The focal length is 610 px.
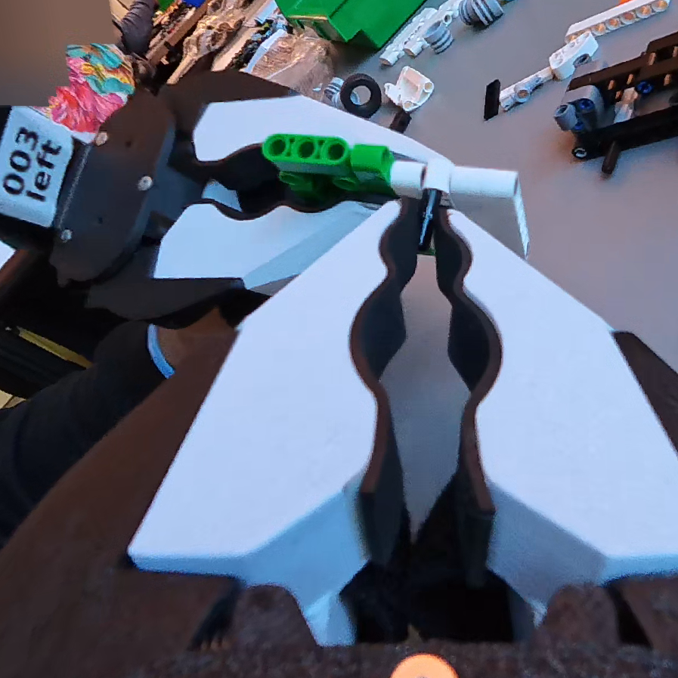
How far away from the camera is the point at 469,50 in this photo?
0.381 m

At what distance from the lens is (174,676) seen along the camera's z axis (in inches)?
2.24

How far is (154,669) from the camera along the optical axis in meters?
0.058

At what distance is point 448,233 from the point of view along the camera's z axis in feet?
0.388

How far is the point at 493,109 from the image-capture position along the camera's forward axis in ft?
1.009

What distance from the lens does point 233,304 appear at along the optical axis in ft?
0.692

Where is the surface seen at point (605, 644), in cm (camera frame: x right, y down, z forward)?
(2.5, 2.8, 5.6)

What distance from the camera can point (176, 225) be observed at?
207 mm

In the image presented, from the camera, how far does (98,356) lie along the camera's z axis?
1.268 ft

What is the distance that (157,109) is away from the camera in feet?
0.742
